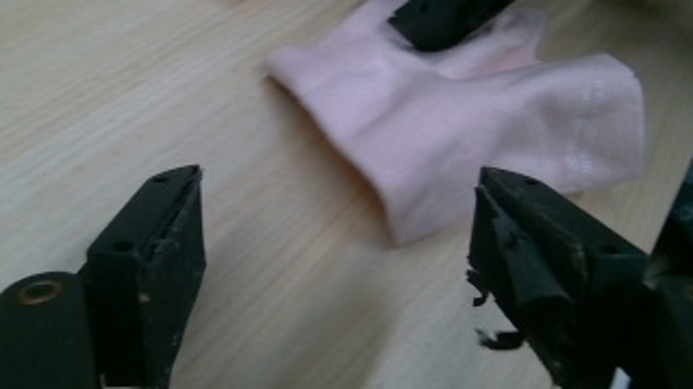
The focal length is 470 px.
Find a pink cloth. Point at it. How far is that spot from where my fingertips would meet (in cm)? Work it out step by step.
Where the fingertips would meet: at (337, 207), depth ≈ 11.4 cm
Pink cloth: at (426, 116), depth ≈ 12.7 cm
Ahead = object depth - fingertip depth = 12.7 - 11.4 = 1.3 cm
Right of the fingertips ≈ 2.5 cm
Down from the fingertips ≈ -2.4 cm
Straight-line distance = √(ahead² + right² + down²) = √(1.3² + 2.5² + (-2.4)²) = 3.7 cm
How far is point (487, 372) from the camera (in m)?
0.119
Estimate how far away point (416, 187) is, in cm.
12.1
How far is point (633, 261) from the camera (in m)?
0.063
